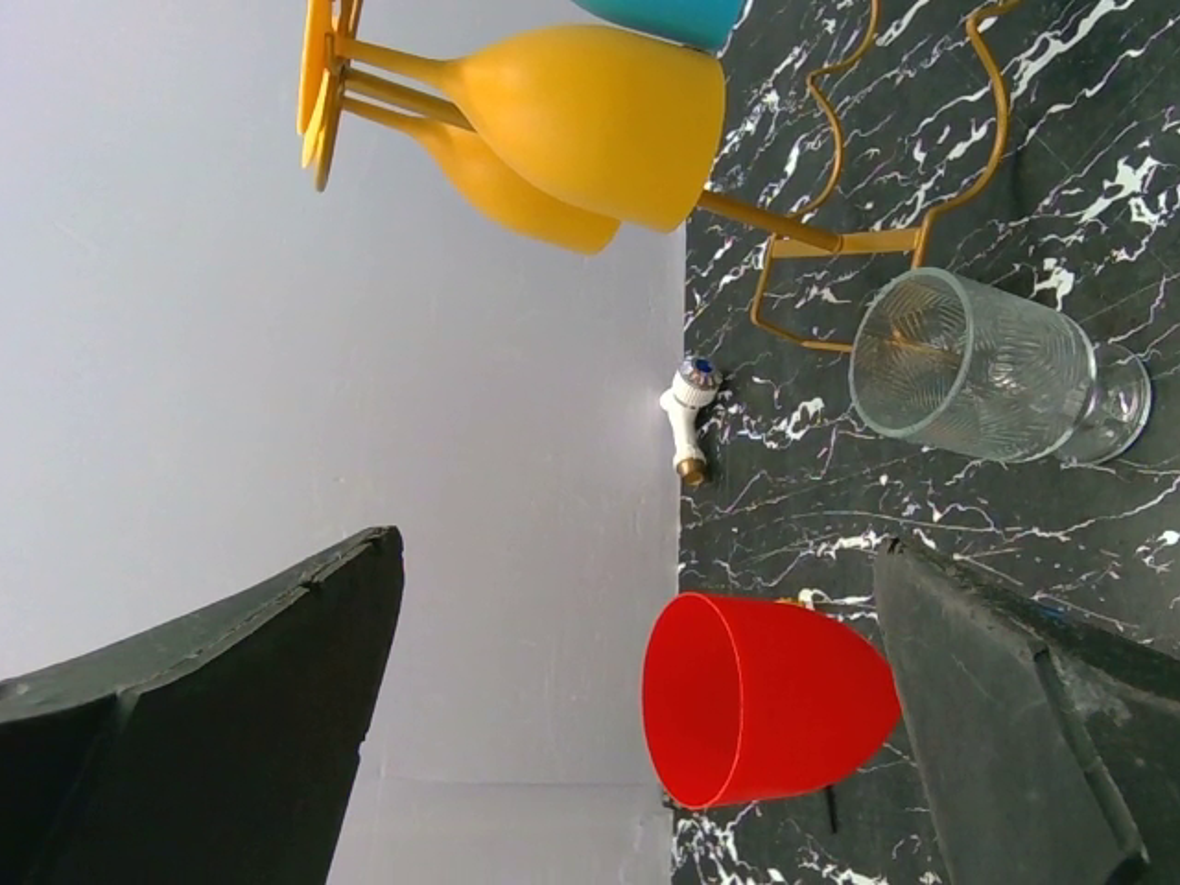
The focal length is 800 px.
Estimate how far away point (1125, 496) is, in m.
0.340
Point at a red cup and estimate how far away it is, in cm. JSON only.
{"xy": [769, 696], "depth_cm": 28.8}
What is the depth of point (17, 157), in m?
0.545
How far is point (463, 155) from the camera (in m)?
0.422
